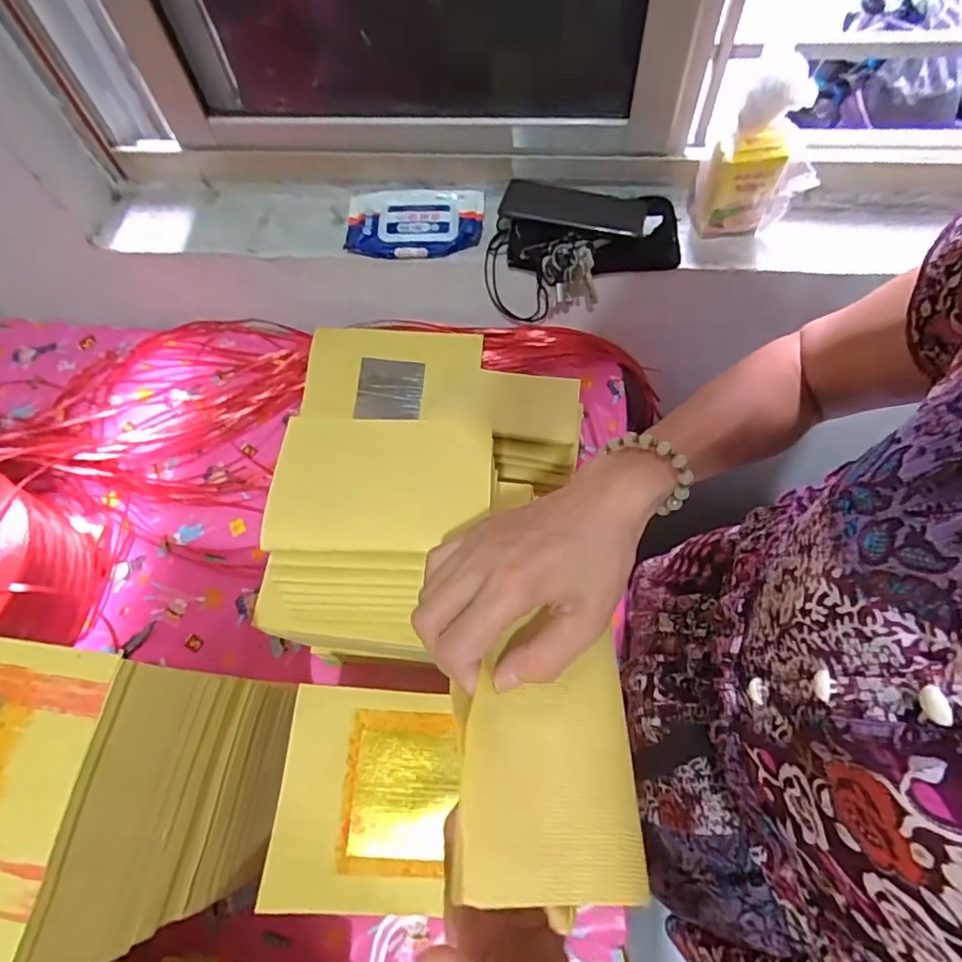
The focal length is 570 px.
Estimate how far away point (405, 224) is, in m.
0.71
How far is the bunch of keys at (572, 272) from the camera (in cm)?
70.3
